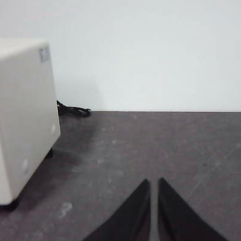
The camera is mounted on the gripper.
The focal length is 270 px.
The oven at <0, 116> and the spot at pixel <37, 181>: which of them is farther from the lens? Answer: the spot at pixel <37, 181>
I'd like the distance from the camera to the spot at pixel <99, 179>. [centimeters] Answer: 44.3 cm
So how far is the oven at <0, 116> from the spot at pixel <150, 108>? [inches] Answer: 18.7 in
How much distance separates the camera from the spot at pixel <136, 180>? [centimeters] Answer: 43.5 cm
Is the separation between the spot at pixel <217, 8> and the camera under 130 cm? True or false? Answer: true
